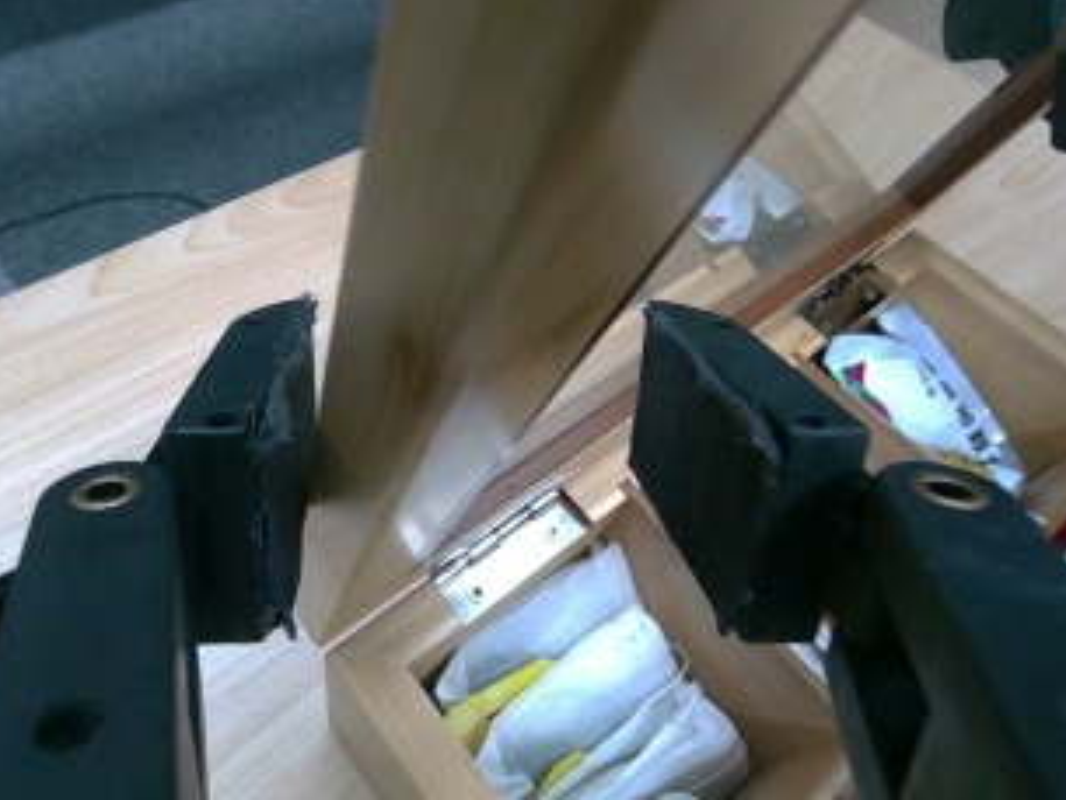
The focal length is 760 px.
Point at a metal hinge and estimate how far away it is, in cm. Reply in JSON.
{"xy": [484, 567], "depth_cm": 16.8}
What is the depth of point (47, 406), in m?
0.263
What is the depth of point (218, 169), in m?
1.297
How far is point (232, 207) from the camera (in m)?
0.326
